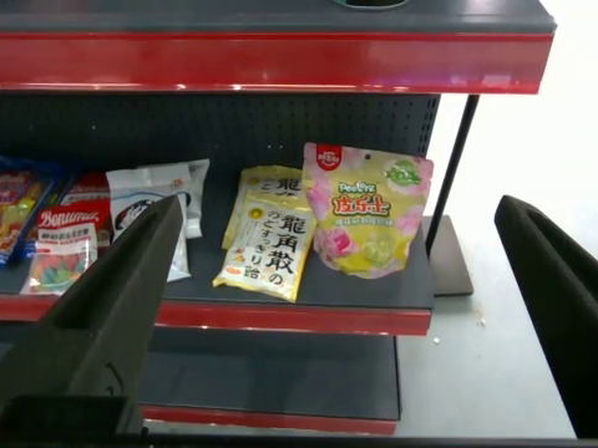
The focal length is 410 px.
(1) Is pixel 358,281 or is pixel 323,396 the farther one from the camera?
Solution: pixel 323,396
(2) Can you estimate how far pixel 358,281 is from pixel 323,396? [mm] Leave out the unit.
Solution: 414
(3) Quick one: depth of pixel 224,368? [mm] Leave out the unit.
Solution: 967
